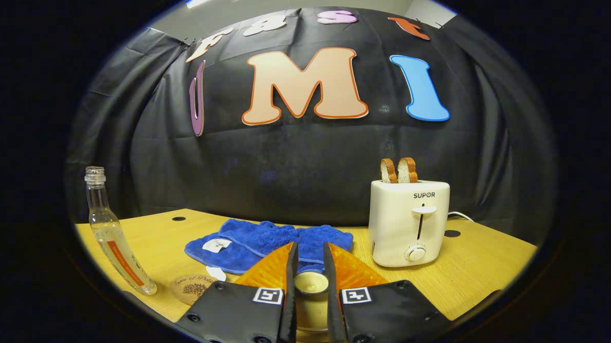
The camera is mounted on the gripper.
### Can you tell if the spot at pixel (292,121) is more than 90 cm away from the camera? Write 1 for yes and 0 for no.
0

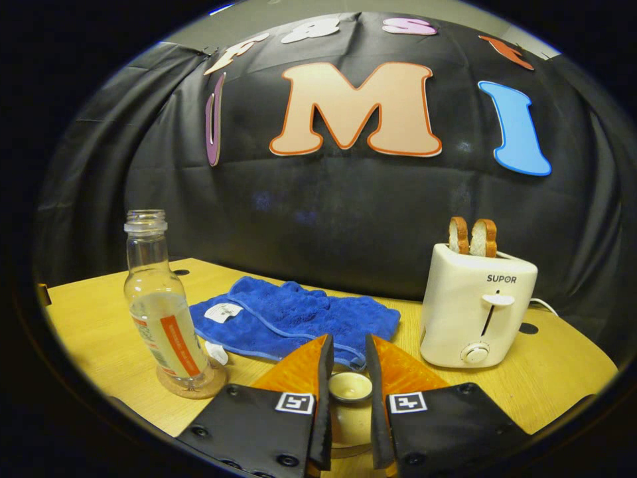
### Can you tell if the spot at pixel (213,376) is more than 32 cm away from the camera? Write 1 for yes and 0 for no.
0

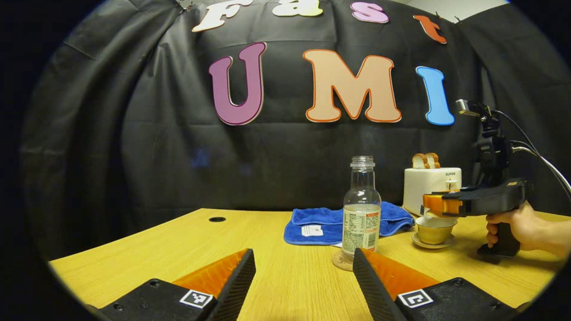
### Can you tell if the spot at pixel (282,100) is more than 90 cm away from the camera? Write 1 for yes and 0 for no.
0

